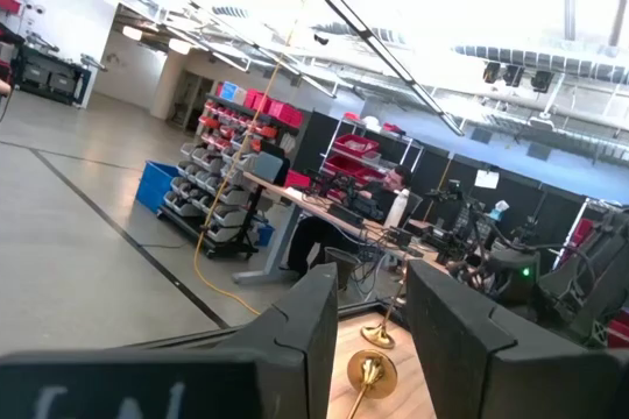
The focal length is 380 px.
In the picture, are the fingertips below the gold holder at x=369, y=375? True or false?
False.
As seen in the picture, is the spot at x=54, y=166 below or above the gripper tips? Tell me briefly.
The spot at x=54, y=166 appears above the gripper tips in the picture.
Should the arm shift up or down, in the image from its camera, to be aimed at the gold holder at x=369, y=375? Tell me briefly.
Direction: down.
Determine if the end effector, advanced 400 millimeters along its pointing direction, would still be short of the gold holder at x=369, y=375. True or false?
false
